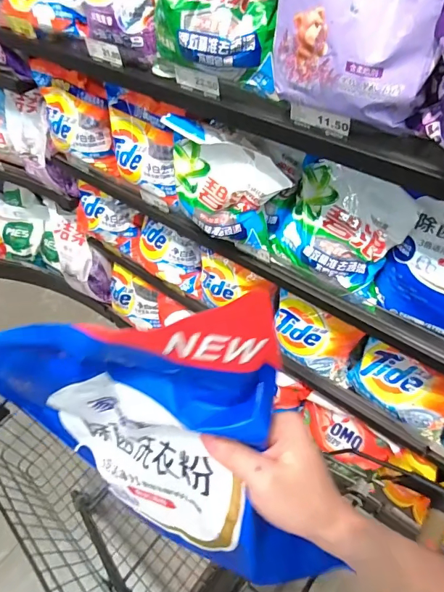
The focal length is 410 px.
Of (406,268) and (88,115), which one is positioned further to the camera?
(88,115)

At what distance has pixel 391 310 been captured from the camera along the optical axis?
0.732 metres

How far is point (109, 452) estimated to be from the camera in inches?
14.62

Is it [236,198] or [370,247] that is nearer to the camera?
[370,247]

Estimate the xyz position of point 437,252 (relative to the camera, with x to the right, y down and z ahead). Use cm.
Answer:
(34.5, -7.0, 65.5)

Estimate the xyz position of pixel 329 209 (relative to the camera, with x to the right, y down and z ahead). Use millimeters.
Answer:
(198, -160, 755)

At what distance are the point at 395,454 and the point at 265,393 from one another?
919 millimetres

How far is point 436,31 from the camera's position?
40.2 centimetres

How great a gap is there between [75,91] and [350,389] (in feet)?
3.262

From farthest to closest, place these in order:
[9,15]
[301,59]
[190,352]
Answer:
[9,15]
[301,59]
[190,352]

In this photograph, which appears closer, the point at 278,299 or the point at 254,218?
the point at 254,218

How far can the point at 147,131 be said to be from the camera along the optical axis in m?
0.887

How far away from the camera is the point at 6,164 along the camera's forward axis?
1.475 meters

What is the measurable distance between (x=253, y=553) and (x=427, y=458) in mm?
823

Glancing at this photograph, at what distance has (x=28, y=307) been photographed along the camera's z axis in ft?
6.680

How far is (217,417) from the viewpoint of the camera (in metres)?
0.258

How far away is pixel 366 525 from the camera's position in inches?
10.40

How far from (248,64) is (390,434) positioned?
34.57 inches

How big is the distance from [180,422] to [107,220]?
108.4 centimetres

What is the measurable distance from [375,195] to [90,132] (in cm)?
69.8

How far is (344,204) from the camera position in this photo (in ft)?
2.425

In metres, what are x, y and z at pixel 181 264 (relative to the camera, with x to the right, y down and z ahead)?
(-0.116, -0.091, 1.175)

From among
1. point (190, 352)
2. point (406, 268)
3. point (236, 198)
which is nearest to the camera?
point (190, 352)
